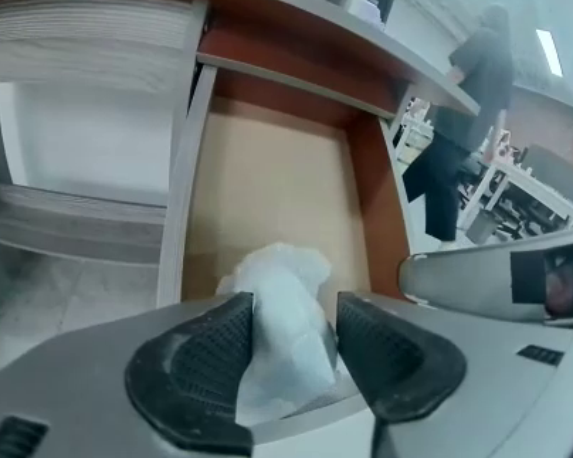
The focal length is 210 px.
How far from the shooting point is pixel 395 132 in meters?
0.205

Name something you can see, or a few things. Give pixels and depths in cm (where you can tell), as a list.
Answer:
- crumpled paper [281,297]
- drawer [268,170]: 19.7 cm

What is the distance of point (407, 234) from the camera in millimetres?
175

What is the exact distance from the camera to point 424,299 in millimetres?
97

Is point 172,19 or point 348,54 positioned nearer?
point 172,19

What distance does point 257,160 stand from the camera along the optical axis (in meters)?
0.194

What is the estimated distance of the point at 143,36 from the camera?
0.313 ft

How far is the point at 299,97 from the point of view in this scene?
0.651ft

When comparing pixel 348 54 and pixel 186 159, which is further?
pixel 348 54

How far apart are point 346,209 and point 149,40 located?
235 mm

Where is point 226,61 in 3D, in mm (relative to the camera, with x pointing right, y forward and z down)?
(-48, 126, -124)

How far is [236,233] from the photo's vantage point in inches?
6.83

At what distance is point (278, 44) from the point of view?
5.13 inches

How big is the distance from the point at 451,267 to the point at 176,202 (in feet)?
0.460

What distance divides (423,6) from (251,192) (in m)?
4.468

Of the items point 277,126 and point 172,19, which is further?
point 277,126

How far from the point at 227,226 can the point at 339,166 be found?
14.5cm

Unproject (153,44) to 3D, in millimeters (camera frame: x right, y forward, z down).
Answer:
(-99, 102, -126)
